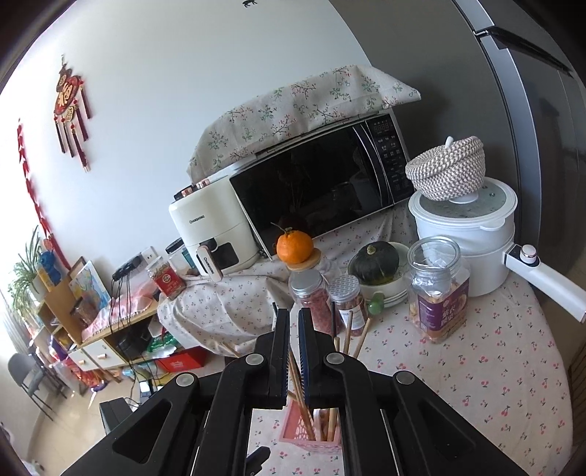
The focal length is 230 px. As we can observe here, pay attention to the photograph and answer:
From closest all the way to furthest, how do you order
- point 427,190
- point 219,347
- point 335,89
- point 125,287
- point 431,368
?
1. point 431,368
2. point 427,190
3. point 335,89
4. point 219,347
5. point 125,287

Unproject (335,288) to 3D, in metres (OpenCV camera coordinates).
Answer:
(0.072, 0.055, 0.395)

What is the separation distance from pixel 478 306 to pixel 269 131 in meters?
0.575

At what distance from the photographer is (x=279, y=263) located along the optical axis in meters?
0.653

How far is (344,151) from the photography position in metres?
0.494

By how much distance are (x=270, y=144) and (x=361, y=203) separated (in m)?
0.276

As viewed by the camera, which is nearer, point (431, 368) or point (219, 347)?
point (431, 368)

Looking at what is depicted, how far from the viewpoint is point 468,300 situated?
0.346m

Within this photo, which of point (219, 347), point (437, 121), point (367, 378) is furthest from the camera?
point (219, 347)

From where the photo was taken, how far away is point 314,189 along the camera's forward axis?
539 mm

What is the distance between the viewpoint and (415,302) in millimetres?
332

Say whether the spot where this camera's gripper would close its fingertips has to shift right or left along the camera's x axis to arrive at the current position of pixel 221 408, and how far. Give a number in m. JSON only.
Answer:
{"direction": "left", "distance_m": 0.023}

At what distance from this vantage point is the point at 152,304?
0.782m

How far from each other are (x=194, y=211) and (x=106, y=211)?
0.695m

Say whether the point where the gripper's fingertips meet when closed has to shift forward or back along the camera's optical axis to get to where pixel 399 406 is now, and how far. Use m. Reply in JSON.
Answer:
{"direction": "back", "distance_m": 0.076}

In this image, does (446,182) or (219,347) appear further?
(219,347)

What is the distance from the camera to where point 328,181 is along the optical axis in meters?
0.531

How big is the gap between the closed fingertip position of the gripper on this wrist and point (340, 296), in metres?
0.260

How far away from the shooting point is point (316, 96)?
416 mm

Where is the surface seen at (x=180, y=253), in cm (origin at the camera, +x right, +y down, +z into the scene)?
(-42.0, -1.5, 75.9)

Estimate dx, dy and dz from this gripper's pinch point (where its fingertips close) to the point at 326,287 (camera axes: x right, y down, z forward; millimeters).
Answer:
(58, 19, 279)

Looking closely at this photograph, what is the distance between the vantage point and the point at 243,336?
72.0 cm

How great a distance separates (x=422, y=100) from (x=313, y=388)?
76.6 cm

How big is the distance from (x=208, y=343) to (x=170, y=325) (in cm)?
16.1

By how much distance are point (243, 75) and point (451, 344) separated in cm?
102.1

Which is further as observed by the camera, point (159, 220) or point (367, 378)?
point (159, 220)

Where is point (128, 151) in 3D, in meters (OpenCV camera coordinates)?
(-0.734, -0.472, 0.714)
